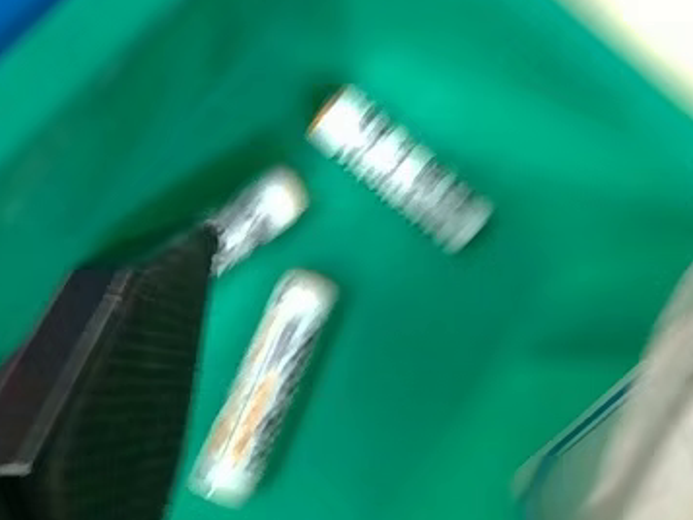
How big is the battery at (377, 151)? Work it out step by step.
Physical size ≈ 5.0 cm
Edge pixels: (324, 107), (476, 234)
Size in pixels = sqrt((476 - 324)^2 + (234 - 107)^2) = 198 px
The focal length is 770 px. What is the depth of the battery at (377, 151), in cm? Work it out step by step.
Depth = focal length * physical size / size in pixels = 770 * 5.0 / 198 = 19.4 cm
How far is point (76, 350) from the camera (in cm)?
6.3
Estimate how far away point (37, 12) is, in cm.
11.6
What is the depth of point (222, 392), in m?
0.174
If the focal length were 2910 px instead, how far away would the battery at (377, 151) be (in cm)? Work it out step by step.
Depth = focal length * physical size / size in pixels = 2910 * 5.0 / 198 = 73.5 cm
